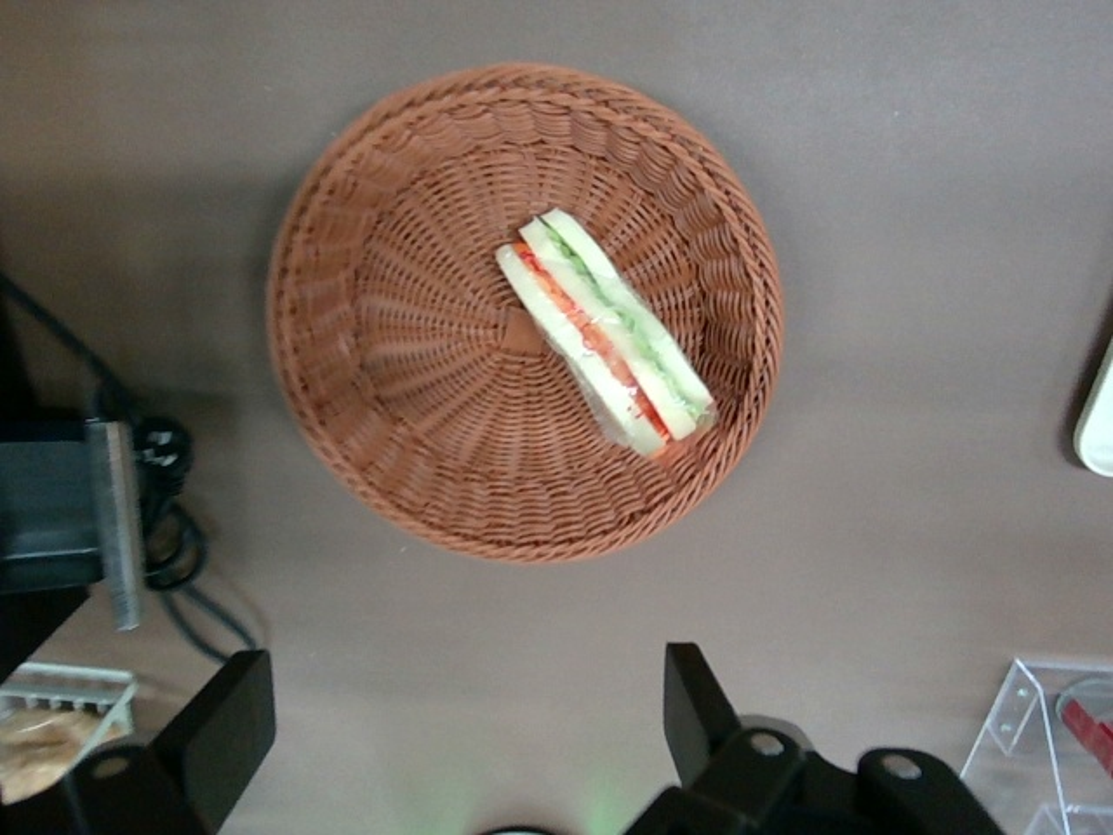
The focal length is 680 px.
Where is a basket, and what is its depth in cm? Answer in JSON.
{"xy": [381, 347], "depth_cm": 43.1}
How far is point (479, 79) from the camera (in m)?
0.33
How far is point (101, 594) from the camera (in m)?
0.53
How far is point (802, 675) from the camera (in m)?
0.55
